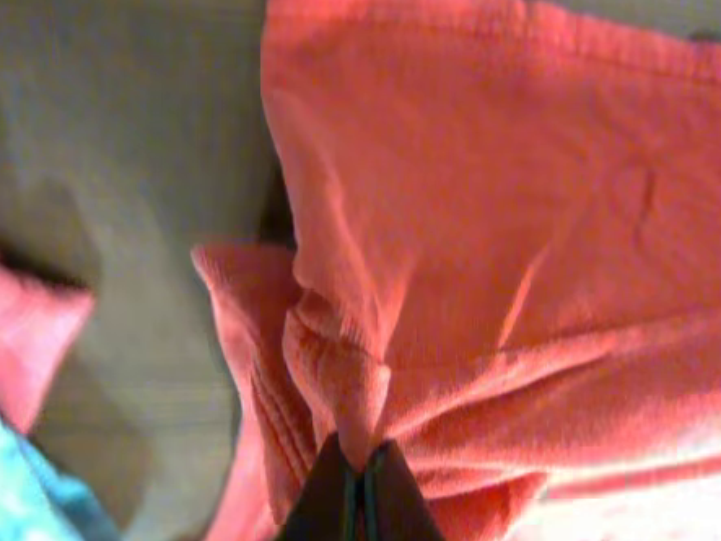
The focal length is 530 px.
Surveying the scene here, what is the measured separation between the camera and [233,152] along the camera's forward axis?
0.194 meters

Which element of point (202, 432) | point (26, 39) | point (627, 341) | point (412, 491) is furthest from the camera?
point (202, 432)

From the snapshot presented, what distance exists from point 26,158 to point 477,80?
0.537ft

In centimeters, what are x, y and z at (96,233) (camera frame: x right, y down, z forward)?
(-9.7, -1.4, 19.6)

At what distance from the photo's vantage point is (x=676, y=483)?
279mm

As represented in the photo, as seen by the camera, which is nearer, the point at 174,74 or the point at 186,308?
the point at 174,74

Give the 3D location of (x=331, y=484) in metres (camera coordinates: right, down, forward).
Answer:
(-0.004, 0.029, 0.072)

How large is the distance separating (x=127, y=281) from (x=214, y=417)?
7.1cm

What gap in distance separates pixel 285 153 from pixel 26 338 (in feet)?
0.370

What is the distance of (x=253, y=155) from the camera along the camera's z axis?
0.641ft

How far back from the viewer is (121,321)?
20.9 cm

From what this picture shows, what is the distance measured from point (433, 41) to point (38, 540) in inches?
9.28

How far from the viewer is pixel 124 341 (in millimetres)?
212

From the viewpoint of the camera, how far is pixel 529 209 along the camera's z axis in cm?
20.3

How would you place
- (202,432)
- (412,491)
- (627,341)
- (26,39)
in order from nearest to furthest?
(412,491)
(26,39)
(627,341)
(202,432)

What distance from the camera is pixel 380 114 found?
19.0 centimetres

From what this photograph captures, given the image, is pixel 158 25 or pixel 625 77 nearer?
pixel 158 25

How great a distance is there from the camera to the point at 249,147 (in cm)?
19.4

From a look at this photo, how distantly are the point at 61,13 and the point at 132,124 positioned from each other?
0.039 m

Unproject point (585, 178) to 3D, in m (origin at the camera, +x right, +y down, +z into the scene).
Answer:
(0.091, -0.037, 0.211)

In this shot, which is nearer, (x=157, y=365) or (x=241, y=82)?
(x=241, y=82)

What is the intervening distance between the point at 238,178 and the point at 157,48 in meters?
0.051

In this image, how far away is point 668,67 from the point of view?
0.688ft
